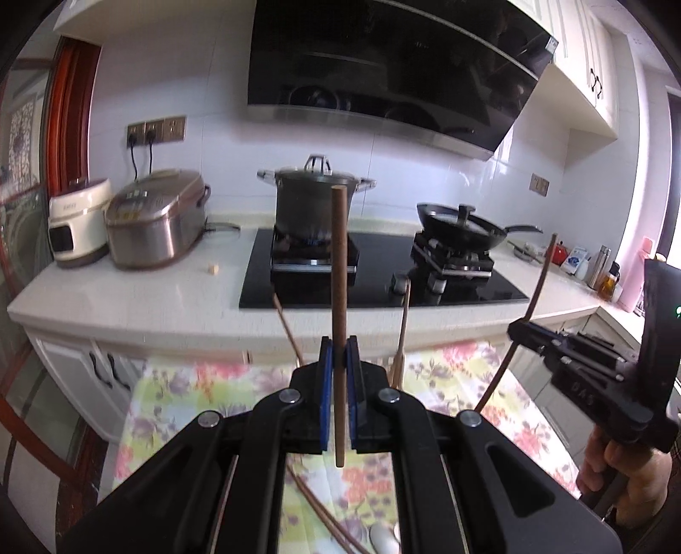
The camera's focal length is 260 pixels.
Question: Can you tell how far pixel [522, 184] is from the camera?
Answer: 104.1 centimeters.

Question: Can you tell how far pixel [250, 96] is from the camera?
Answer: 59.5 centimeters.

Question: Can you tell how far pixel [514, 166] is from the camera?
Answer: 98.4 centimeters.

Question: Can you tell how far pixel [442, 445] is from the camera?
Answer: 6.5 centimeters.

Question: Can you tell how far pixel [359, 287] is from the camera?
Answer: 59.6 centimeters.

